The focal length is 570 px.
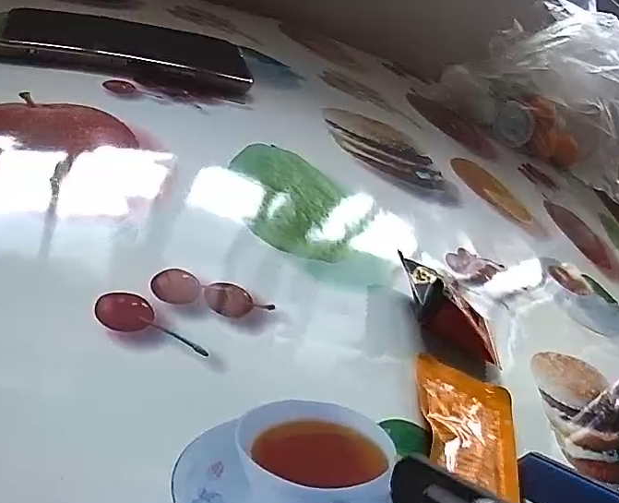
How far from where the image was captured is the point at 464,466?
0.635 feet

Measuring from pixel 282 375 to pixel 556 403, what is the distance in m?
0.16

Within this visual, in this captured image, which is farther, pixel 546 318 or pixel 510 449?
pixel 546 318

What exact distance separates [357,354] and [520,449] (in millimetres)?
88

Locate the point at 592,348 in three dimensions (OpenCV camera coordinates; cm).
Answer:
(18.8, 5.1, 33.7)

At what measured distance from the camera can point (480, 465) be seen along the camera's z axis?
0.648ft

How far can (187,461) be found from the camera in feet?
0.50

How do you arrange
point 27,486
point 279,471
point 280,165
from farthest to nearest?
point 280,165
point 279,471
point 27,486

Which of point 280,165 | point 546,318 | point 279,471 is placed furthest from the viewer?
point 546,318

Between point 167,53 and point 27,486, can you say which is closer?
point 27,486

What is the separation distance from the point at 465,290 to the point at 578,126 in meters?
0.36

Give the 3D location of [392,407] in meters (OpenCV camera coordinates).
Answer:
(0.033, 0.057, 0.209)

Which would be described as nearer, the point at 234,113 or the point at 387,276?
the point at 387,276

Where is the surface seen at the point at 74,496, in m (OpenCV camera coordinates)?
(-0.061, 0.063, 0.129)

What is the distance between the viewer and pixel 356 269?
0.26m

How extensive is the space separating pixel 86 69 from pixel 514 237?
29.7cm

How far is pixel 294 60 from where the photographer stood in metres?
0.46

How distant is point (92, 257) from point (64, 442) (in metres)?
0.08

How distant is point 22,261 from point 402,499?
0.501ft

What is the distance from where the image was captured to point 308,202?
28.7cm

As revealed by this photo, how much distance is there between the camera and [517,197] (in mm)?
457

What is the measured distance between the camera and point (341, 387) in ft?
0.67

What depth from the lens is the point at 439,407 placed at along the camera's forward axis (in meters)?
0.21
